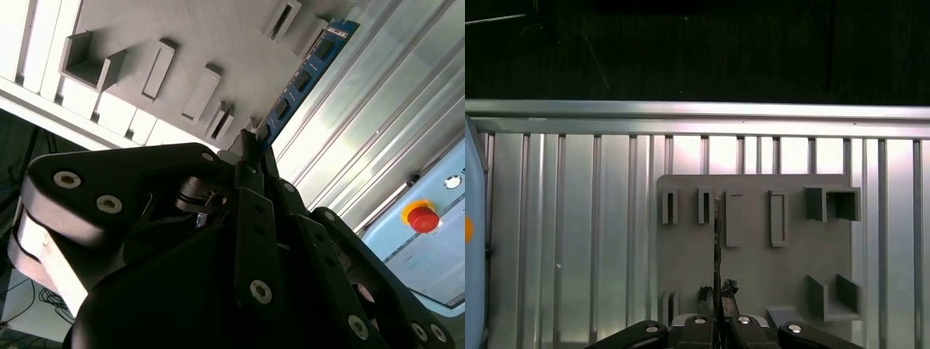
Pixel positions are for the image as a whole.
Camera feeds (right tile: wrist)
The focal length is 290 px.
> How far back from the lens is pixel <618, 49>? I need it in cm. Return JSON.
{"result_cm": 111.6}
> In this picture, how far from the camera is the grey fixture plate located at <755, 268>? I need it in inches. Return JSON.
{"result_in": 12.1}
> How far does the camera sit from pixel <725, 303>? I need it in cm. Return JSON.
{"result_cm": 14.5}
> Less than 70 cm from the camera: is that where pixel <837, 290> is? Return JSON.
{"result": true}
